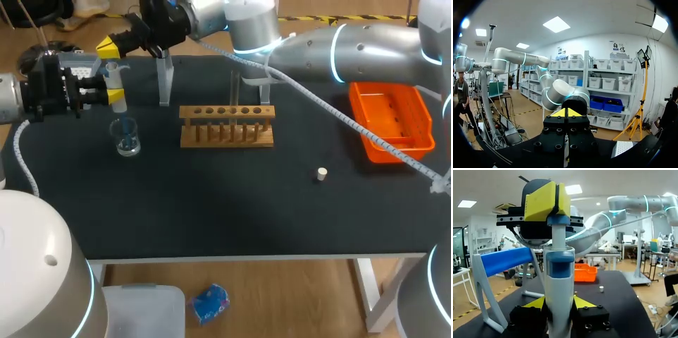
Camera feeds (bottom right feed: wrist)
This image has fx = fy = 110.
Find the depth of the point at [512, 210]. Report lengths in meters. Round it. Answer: Maybe 0.13 m.
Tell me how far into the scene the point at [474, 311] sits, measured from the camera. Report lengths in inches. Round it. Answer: 45 in.
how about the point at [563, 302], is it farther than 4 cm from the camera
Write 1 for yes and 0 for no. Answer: 1
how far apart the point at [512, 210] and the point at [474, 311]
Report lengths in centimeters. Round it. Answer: It's about 207 cm.
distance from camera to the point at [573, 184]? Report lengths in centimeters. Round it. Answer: Roughly 263 cm from the viewpoint.
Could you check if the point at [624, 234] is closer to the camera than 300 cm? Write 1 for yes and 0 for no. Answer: 0
